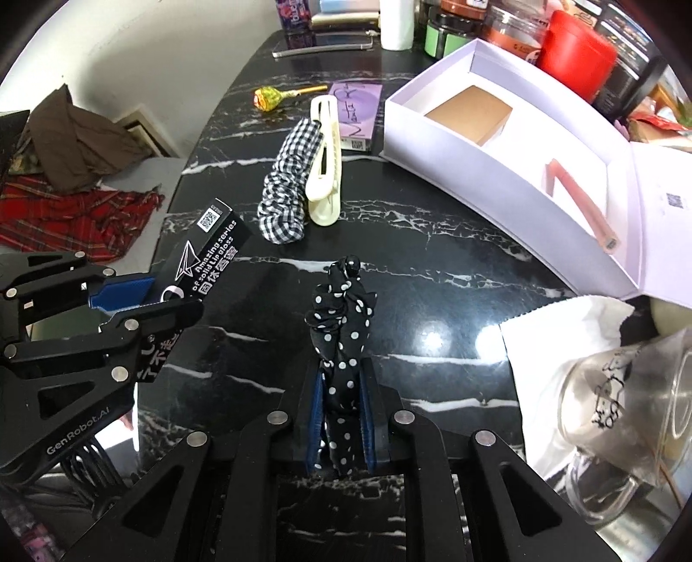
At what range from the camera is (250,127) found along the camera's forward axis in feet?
0.72

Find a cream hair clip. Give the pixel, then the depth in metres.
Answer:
(325, 160), 0.174 metres

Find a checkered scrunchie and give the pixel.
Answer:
(286, 190)

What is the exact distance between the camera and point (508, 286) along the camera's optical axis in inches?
6.32

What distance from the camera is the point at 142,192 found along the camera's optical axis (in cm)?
55.3

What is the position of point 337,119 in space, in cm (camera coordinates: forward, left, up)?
(17.2, 0.3, 13.4)

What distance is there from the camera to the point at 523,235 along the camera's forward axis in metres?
0.15

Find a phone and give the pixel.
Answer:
[325, 46]

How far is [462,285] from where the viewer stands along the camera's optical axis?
16.4 cm

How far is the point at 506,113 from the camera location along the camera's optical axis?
0.493 ft

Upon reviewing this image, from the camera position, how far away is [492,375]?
5.84 inches

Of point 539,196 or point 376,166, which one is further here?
point 376,166

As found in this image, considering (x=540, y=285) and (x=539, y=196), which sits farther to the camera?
(x=540, y=285)

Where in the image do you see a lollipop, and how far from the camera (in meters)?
(270,96), 0.202 meters

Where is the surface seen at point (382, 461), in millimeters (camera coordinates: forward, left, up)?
(63, -12, -46)

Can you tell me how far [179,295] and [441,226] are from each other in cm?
17.2

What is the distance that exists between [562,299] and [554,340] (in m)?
0.04

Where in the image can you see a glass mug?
(623, 411)

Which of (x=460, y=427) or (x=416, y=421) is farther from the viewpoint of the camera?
(x=460, y=427)

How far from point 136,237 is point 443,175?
2.371 feet

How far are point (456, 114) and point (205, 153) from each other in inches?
9.20

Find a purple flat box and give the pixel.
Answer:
[359, 108]

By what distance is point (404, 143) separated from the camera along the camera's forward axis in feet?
0.54
